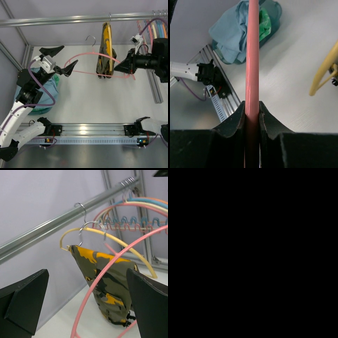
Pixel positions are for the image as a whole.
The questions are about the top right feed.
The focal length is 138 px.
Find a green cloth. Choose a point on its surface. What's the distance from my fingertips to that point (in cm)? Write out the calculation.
Where the fingertips would meet: at (252, 103), depth ≈ 14.9 cm
Green cloth: at (264, 28), depth ≈ 54.3 cm
Forward = object depth - fingertip depth = 54.3 - 14.9 = 39.4 cm
Right of the fingertips ≈ 3.5 cm
Down from the fingertips ≈ -24.7 cm
Straight-line distance = √(forward² + right² + down²) = √(39.4² + 3.5² + (-24.7)²) = 46.6 cm
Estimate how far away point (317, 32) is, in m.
0.56
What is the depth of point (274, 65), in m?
0.61
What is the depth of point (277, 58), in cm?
61.2
